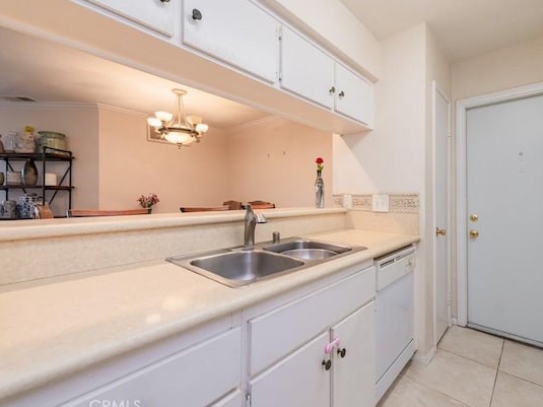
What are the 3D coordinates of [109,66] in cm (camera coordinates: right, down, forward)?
(-164, -141, 275)

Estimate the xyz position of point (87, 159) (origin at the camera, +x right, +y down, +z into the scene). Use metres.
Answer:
(-2.69, -0.65, 4.04)

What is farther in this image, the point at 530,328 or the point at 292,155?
the point at 292,155

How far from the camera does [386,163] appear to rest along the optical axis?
1.91 metres

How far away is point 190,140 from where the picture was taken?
11.5ft

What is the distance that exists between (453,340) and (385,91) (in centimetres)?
206

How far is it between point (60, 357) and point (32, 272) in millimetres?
567

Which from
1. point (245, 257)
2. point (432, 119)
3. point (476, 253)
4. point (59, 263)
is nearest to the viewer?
point (59, 263)

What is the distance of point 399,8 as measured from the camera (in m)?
1.60

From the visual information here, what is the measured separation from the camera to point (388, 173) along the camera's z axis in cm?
190

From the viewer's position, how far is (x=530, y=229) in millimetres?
1883

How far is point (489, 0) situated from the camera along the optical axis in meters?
1.49

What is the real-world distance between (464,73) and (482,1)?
796 millimetres

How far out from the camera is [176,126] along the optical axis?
3.22 m

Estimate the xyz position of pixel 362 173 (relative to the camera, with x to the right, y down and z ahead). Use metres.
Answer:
(0.76, -0.25, 2.06)

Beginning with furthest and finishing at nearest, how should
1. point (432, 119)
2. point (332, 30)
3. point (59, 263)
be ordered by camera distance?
1. point (432, 119)
2. point (332, 30)
3. point (59, 263)

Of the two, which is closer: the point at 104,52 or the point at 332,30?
the point at 104,52

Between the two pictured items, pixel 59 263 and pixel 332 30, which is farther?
pixel 332 30

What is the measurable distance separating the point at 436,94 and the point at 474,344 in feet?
6.50

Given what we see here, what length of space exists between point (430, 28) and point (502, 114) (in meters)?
0.96

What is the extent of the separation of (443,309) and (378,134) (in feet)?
5.04

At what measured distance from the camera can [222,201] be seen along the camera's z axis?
213 inches

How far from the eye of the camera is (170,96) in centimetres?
357
